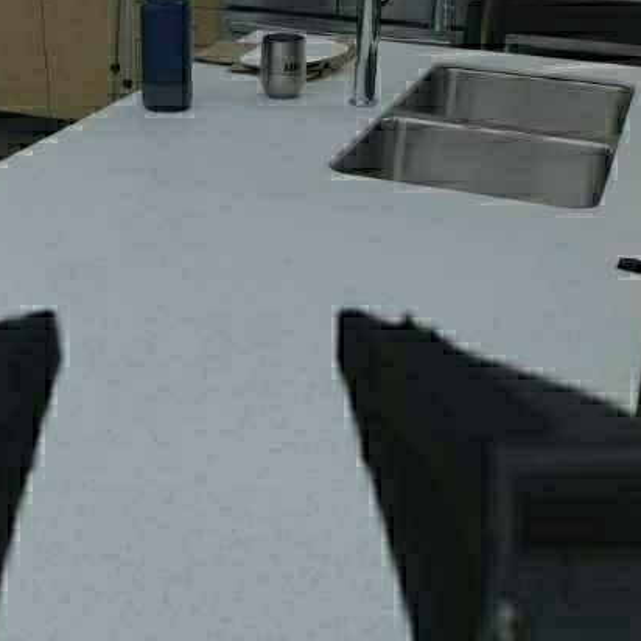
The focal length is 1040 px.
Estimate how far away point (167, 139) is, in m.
1.578
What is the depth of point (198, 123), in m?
1.649
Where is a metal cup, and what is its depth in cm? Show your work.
Position in the image: (282, 61)
Edge pixels: (283, 33), (283, 98)
Size in the image = 98 - 33 = 65 px
Actual size ≈ 11.0 cm
Distance = focal length · actual size / size in the image = 1040 · 11.0 / 65 = 176.0 cm
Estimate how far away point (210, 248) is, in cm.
122.0
